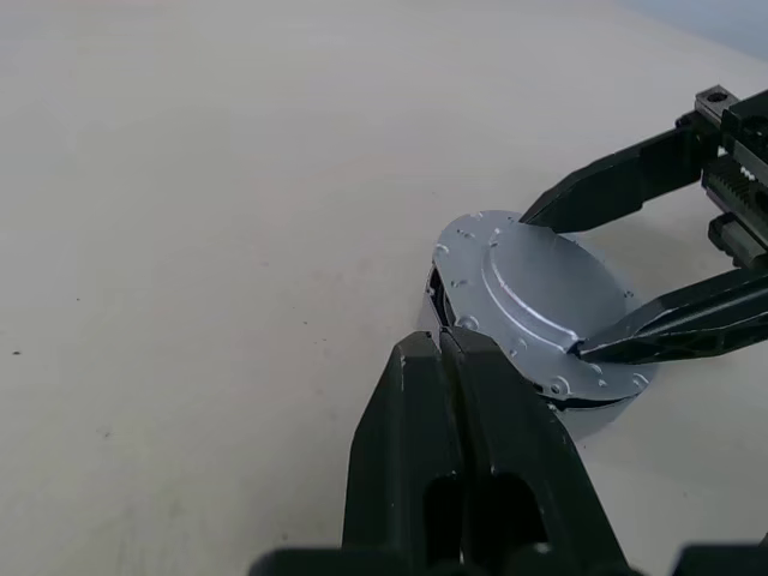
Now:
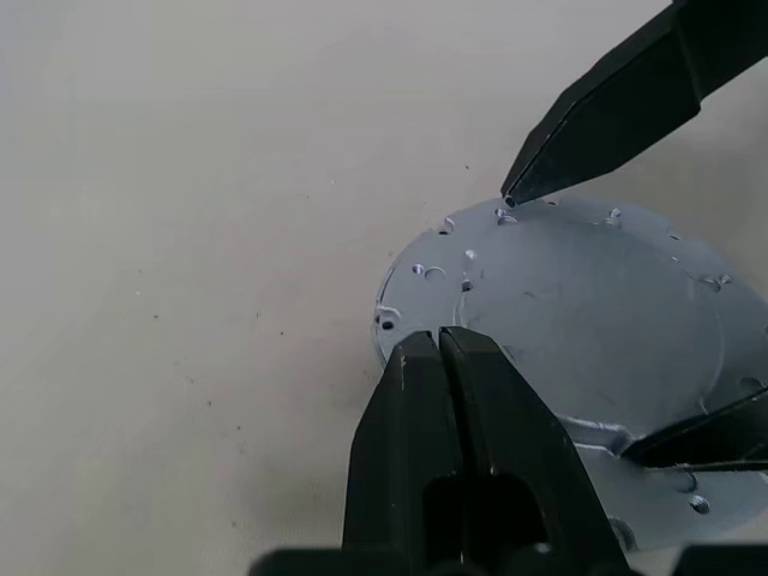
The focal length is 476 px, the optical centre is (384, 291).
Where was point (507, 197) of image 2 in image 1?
[526, 222]
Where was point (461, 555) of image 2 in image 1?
on the gripper
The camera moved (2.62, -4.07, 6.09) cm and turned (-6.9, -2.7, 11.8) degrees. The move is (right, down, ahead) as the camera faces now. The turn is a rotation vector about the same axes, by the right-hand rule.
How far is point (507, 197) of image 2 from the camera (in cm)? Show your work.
Match in image 1: (526, 222)
Lens distortion: small
Corrected for the turn = (526, 222) rotated by (6.9, 2.7, -11.8) degrees = (531, 129)
Shift in y = 129 - 197 = -68 px
Pixels from centre = 129 - 291 = -162 px
Depth = (focal length * move down - pixels from centre * move ahead) / shift = (476 * (-4.07) - (-162) * 6.09) / (-68) = (-1937.32 - (-986.58)) / (-68) = -950.74 / (-68) = 14.0 cm
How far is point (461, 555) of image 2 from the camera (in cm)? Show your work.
Match in image 1: it moves with the camera, so can't triangulate
Depth by eye: about 6.2 cm
